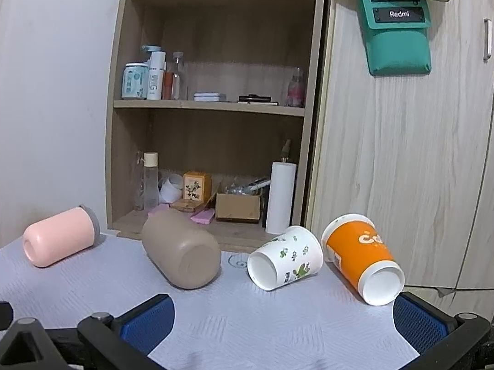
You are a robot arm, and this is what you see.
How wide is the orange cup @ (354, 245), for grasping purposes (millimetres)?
Approx. 68 mm.
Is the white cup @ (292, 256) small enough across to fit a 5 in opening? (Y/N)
Y.
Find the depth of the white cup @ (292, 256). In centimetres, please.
Approx. 41.0 cm.
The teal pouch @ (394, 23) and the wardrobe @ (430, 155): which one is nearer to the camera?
The teal pouch.
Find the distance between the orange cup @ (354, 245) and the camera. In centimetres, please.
Approx. 43.9 cm.
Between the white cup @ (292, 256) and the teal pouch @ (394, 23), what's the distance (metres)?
Approx. 0.475 m.
